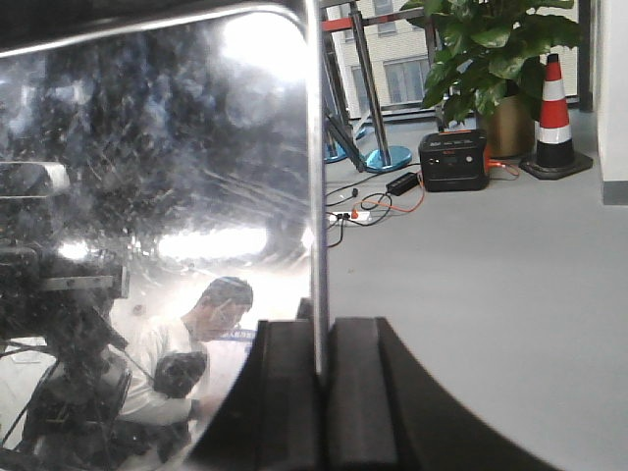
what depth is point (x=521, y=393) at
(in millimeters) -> Around 1287 millimeters.
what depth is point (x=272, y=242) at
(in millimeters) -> Around 166 millimeters.
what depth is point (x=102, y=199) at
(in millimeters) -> Around 181 millimeters.
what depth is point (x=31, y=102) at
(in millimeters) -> Around 195 millimeters.
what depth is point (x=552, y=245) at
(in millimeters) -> Around 1766 millimeters.
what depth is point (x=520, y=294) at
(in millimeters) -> Around 1658 millimeters.
